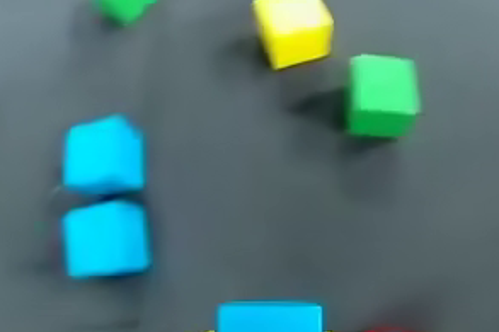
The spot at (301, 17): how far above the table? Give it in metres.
0.031 m.

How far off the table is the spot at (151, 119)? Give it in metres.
0.000 m.

